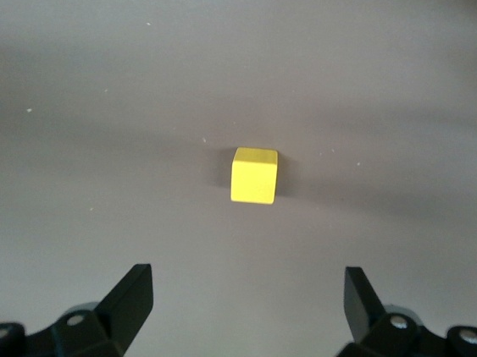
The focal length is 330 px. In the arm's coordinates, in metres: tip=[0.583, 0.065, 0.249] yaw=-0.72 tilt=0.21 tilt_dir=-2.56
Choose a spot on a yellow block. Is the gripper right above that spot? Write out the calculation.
Yellow block: pixel (255, 166)
Where the gripper would land: (273, 139)
Error right in the picture ≈ -0.018 m
Error up in the picture ≈ -0.017 m
Picture right, in the arm's axes = (cos(yaw), sin(yaw)) = (cos(-0.72), sin(-0.72)) = (0.752, -0.659)
Picture up, in the arm's axes = (-sin(yaw), cos(yaw)) = (0.659, 0.752)
Move = error right × picture right + error up × picture up = -0.018 × (0.752, -0.659) + (-0.017) × (0.659, 0.752) = (-0.025, -0.001) m
New position = tip + move = (0.583, 0.065) + (-0.025, -0.001) = (0.558, 0.064) m
Distance to move = √((-0.025)² + (-0.001)²) = 0.025 m
Lined up (within 0.02 m)? 0.025 ≥ 0.02, so no
